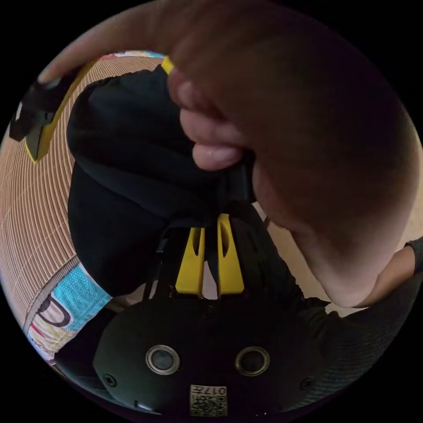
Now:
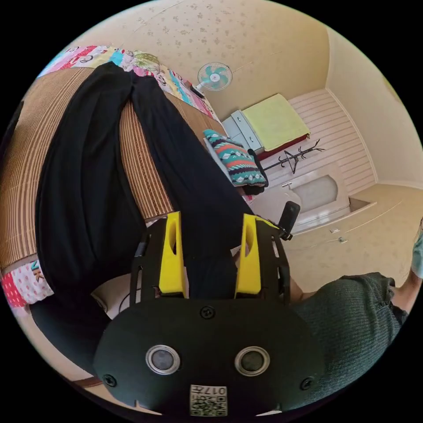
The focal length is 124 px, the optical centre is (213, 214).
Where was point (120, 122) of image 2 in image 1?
out of view
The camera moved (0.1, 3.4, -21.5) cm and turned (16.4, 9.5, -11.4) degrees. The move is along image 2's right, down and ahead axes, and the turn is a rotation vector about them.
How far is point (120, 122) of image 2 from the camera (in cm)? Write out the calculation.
In image 1: out of view, so can't triangulate
Estimated depth: about 28.1 cm
